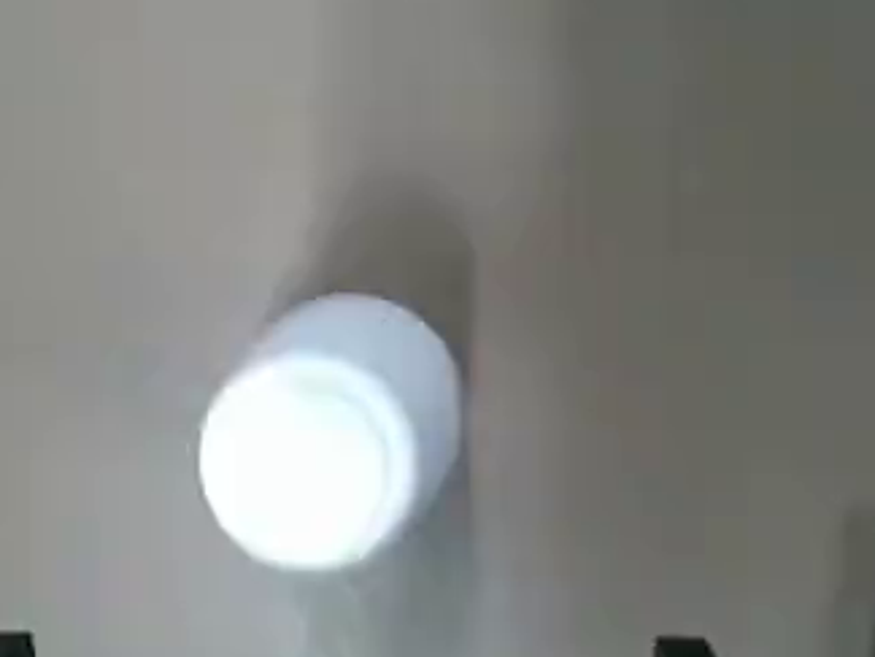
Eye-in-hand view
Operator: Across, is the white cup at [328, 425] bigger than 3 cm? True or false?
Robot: true
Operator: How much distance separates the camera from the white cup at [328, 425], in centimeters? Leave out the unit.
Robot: 25.8
